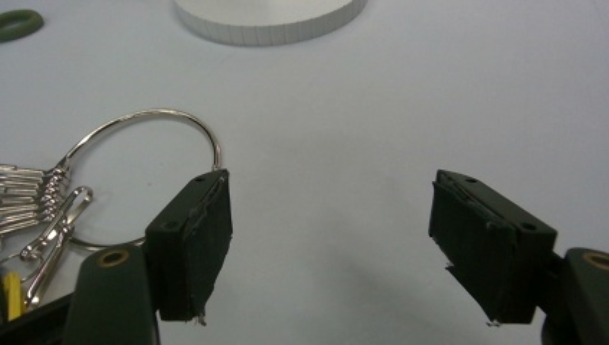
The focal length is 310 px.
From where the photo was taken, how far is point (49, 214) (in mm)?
146

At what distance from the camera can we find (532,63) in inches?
8.14

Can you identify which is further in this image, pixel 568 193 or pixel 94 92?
pixel 94 92

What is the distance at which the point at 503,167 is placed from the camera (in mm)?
160

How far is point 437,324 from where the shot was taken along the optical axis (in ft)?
0.392

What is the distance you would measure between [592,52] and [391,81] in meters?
0.142

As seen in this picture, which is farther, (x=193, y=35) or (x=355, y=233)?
(x=193, y=35)

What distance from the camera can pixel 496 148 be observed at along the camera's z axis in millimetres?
167

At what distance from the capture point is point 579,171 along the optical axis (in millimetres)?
157

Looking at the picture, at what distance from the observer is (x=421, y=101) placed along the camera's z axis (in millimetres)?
189

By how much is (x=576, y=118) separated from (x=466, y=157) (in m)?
0.076

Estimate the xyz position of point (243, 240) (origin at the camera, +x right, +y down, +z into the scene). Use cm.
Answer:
(-2.7, 3.1, 14.2)

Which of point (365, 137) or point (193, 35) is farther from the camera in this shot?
point (193, 35)

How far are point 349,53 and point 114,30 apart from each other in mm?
190

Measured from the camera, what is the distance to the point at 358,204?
151mm

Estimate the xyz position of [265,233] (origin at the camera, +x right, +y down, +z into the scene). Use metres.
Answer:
(-0.018, 0.028, 0.144)

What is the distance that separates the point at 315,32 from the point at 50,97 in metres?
0.186

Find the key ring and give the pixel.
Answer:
(144, 144)
